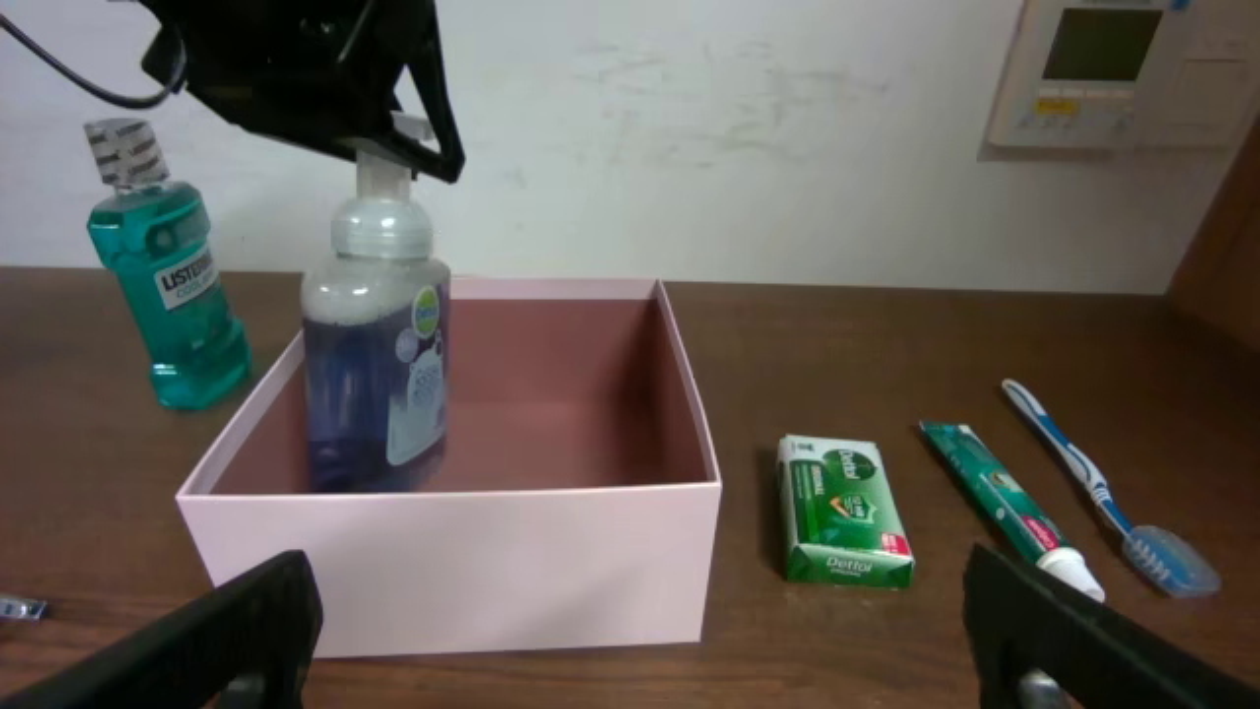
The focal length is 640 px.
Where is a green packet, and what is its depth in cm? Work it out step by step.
Position in the image: (847, 532)
Edge pixels: (784, 512), (896, 512)
Apparent span = 896 - 784 = 112 px
Actual span ≈ 5.5 cm
Depth = focal length × actual span / apparent span = 640 × 5.5 / 112 = 31.4 cm
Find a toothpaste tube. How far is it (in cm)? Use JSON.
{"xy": [1034, 534], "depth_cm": 31.4}
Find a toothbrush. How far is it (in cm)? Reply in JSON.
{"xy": [1162, 554], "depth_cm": 31.3}
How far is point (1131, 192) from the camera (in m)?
0.586
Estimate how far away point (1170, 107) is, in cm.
53.9
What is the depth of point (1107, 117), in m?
0.542
